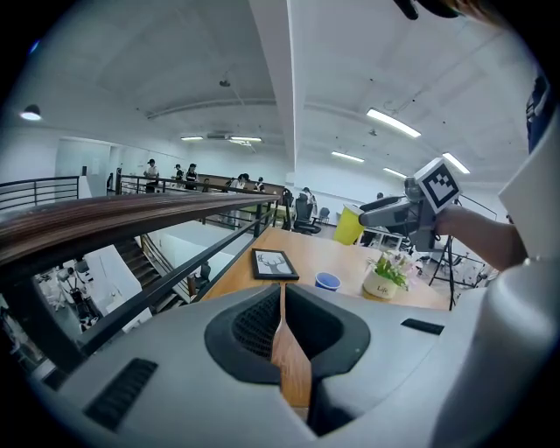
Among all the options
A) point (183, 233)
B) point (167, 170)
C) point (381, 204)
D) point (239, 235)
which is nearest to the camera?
point (381, 204)

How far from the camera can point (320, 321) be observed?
6.7 cm

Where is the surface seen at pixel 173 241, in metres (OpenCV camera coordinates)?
(-2.706, 0.513, 2.818)

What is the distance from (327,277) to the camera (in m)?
0.357

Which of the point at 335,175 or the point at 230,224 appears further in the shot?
the point at 335,175

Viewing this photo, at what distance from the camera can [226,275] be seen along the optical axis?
381 millimetres

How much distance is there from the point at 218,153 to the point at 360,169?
6420mm

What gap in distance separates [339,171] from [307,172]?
4.727ft

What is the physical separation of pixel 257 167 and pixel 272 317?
598.8 cm

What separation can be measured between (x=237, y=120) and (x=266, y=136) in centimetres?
124.4

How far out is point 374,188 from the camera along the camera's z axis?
205.57 inches

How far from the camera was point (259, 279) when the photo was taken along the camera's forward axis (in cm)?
40.0

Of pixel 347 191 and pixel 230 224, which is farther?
pixel 347 191

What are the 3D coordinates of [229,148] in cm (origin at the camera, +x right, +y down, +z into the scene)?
(-226.0, -329.6, 527.6)

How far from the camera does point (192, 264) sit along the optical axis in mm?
387

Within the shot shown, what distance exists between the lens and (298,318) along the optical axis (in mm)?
85

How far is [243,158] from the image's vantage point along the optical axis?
539.5 centimetres

